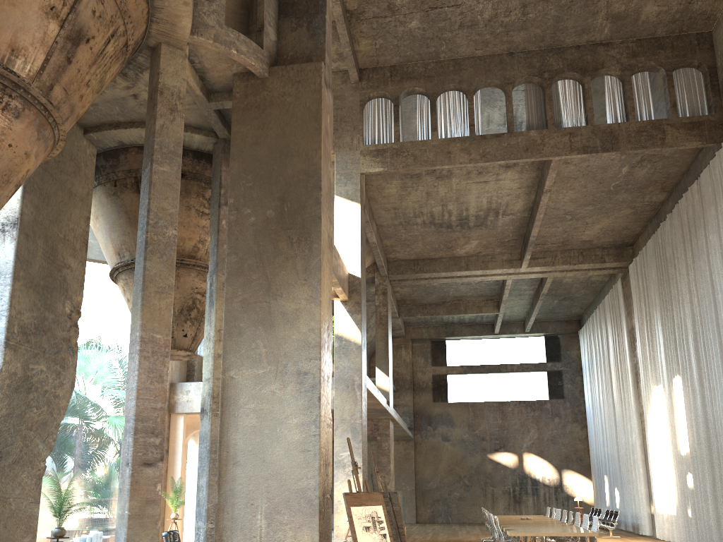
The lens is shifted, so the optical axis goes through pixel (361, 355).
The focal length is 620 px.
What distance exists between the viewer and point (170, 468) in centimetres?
1419

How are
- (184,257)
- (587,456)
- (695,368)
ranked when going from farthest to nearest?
(587,456), (695,368), (184,257)

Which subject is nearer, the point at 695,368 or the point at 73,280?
the point at 73,280

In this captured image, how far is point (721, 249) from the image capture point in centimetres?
1341

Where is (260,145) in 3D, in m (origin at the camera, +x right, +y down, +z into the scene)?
(-1.17, -2.42, 7.16)

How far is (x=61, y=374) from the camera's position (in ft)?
25.7

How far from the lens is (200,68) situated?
7.33m

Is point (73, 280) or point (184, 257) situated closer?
point (73, 280)

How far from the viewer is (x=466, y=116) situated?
1470 cm

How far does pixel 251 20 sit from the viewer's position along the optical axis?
30.5 ft

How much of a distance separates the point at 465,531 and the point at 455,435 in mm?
6880

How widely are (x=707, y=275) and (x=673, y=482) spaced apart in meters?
6.01

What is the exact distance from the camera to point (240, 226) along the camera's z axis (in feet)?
22.9

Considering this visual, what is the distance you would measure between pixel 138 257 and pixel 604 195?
1422 cm

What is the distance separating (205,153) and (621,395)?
17860 millimetres

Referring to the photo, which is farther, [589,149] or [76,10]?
[589,149]

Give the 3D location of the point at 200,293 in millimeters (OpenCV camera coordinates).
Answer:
(-2460, -933, 9501)

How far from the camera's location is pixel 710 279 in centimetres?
1399

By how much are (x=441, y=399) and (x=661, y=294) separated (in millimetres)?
13877

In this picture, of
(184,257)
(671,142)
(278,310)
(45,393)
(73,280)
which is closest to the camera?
(278,310)

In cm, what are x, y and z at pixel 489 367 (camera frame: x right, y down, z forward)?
(616, 60, 2983)

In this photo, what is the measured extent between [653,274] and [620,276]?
413cm

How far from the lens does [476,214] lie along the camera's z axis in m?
18.1
